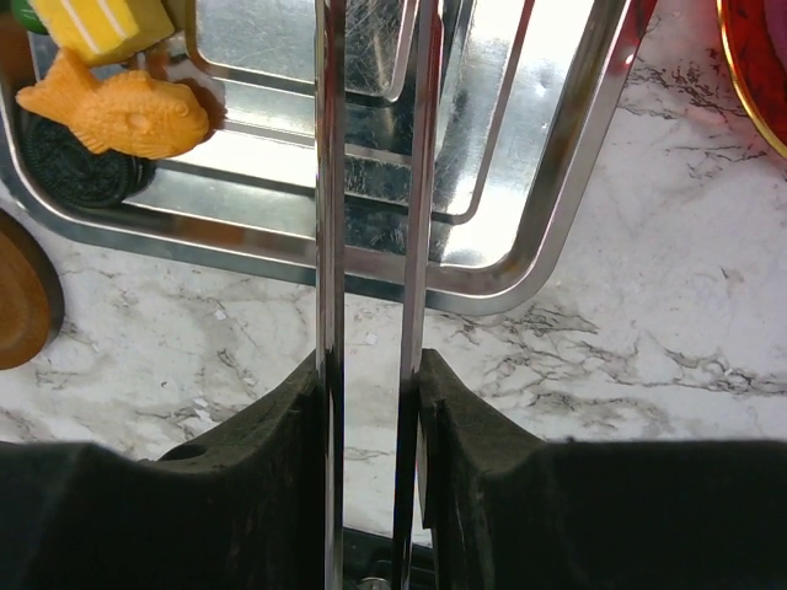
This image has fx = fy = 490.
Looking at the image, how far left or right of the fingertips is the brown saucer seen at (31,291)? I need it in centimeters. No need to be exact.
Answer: 18 cm to the left
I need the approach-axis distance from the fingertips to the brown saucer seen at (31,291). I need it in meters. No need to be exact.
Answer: Roughly 0.08 m
